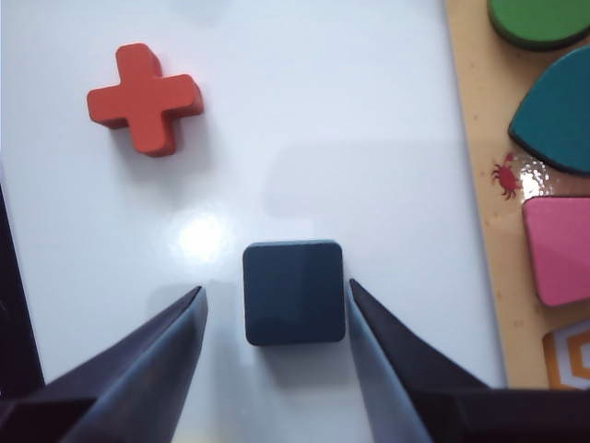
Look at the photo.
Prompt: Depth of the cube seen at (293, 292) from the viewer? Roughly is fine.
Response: 0.14 m

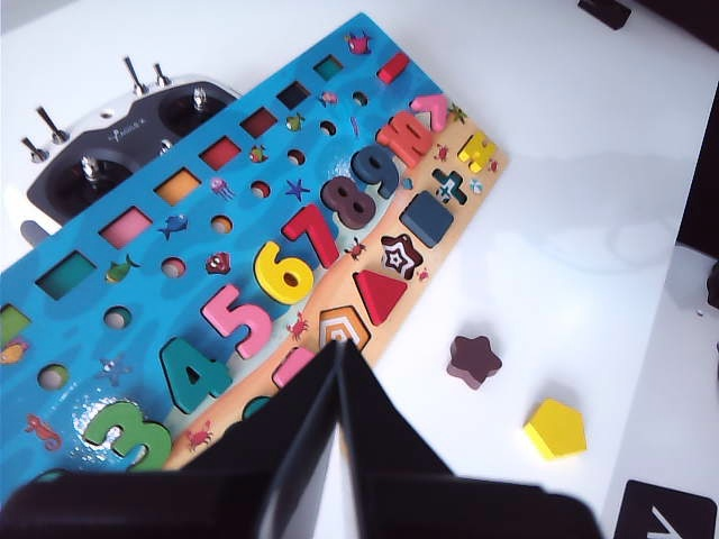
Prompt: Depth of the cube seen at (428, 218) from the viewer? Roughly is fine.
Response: 0.36 m

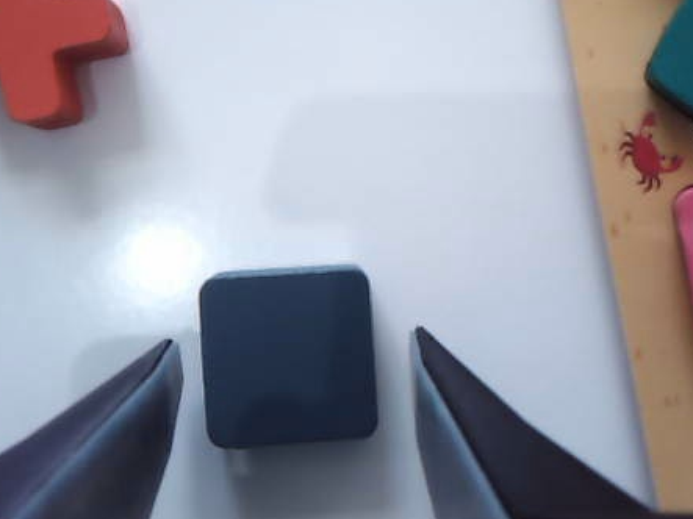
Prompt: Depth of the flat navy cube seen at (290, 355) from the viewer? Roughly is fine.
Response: 0.14 m

